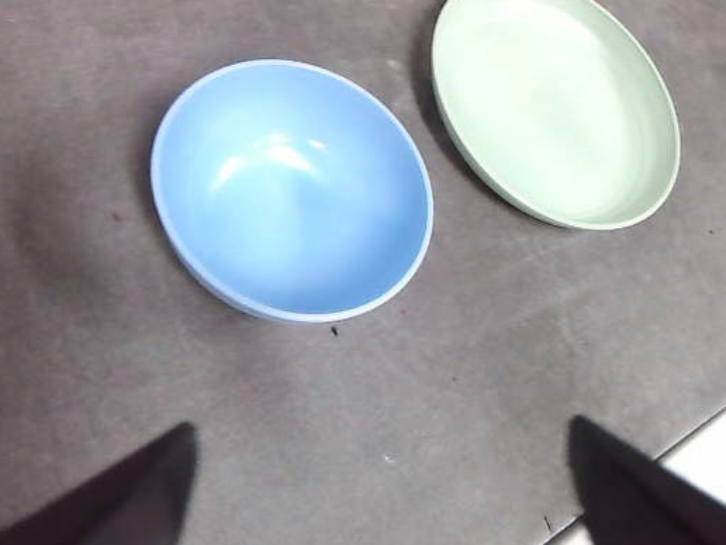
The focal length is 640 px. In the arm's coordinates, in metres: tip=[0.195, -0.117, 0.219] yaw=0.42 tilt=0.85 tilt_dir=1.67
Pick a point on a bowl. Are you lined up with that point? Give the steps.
Bowl: pixel (291, 185)
Where the gripper would land if lowered vertically: (242, 523)
Gap right in the image ≈ 0.009 m
Gap up in the image ≈ 0.175 m
Image right, in the arm's axes = (cos(yaw), sin(yaw)) = (cos(0.42), sin(0.42)) = (0.913, 0.408)
Image up, in the arm's axes = (-sin(yaw), cos(yaw)) = (-0.408, 0.913)
Move = gap right × image right + gap up × image up = 0.009 × (0.913, 0.408) + 0.175 × (-0.408, 0.913) = (-0.063, 0.163) m
Goal = tip + move = (0.195, -0.117) + (-0.063, 0.163) = (0.132, 0.046) m
Distance to move = √((-0.063)² + 0.163²) = 0.175 m
Lined up (within 0.02 m)? 0.175 ≥ 0.02, so no
